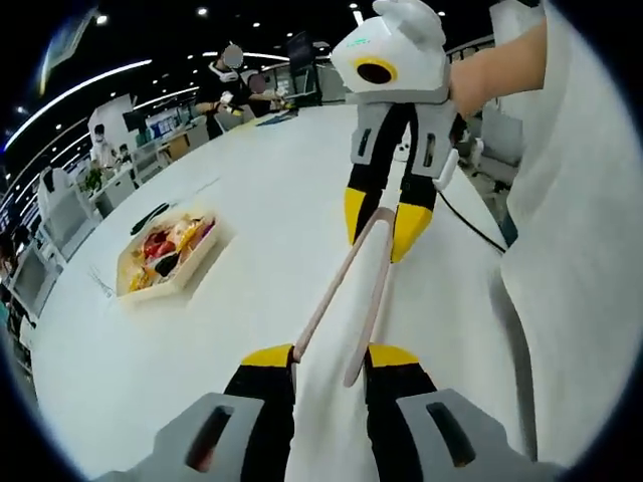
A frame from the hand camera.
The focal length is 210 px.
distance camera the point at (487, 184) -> 157.6 centimetres.
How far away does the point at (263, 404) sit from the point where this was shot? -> I'd estimate 5.2 centimetres.
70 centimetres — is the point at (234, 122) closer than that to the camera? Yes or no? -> no
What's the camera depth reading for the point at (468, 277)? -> Around 19.0 centimetres.
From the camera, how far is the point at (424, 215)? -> That's 13.5 centimetres.
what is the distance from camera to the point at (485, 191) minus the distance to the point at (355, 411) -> It's 138.2 centimetres deeper.
